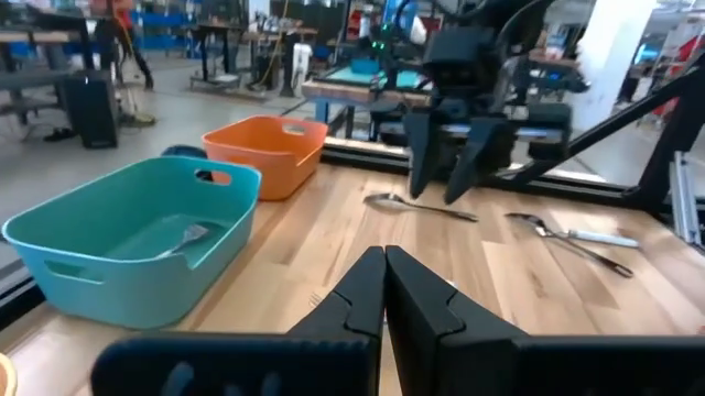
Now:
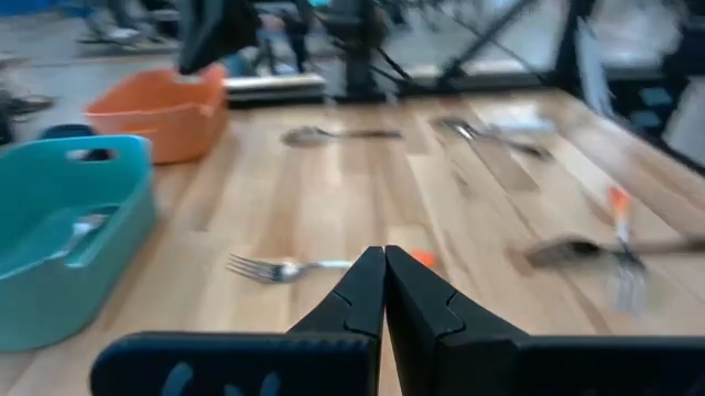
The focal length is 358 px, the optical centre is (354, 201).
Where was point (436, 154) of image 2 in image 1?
[511, 246]
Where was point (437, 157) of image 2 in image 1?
[512, 249]
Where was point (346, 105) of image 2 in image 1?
[428, 181]
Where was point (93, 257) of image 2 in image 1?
[198, 264]
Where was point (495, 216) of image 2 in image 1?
[569, 321]
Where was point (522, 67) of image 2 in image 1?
[607, 183]
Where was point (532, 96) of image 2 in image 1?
[614, 212]
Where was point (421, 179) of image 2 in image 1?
[494, 267]
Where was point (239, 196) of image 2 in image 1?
[320, 241]
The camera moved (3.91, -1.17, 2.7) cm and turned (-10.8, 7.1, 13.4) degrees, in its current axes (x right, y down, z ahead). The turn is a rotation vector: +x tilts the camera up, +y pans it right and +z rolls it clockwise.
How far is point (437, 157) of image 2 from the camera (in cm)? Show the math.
Same point in image 1: (512, 249)
Lens distortion: small
Without the rotation = (512, 249) rotated by (10.8, -7.1, -13.4) degrees = (461, 150)
Parallax in x = 461 − 437 = 24 px
Pixels from centre = 461 − 354 = 107 px
Depth = (focal length × move right − pixels from centre × move ahead) ÷ parallax = (358 × 3.91 − 107 × 2.7) ÷ 24 = (1399.78 − 288.9) ÷ 24 = 1110.88 ÷ 24 = 46.3 cm
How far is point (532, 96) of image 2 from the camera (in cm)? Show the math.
Same point in image 1: (614, 212)
Lens distortion: small
Without the rotation = (614, 212) rotated by (10.8, -7.1, -13.4) degrees = (546, 93)
Parallax in x = 546 − 532 = 14 px
Pixels from centre = 546 − 354 = 192 px
Depth = (focal length × move right − pixels from centre × move ahead) ÷ parallax = (358 × 3.91 − 192 × 2.7) ÷ 14 = (1399.78 − 518.4) ÷ 14 = 881.38 ÷ 14 = 63.0 cm
